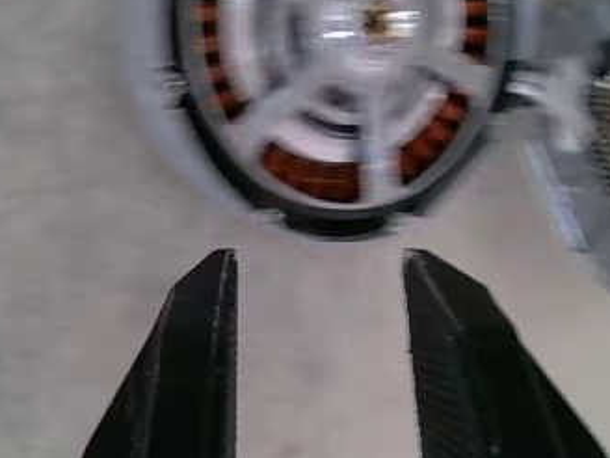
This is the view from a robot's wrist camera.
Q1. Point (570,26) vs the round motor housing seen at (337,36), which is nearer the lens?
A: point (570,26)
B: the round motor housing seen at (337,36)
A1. B

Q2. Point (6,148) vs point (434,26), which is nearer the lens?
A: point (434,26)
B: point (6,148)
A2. B

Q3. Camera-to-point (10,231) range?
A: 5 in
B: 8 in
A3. A

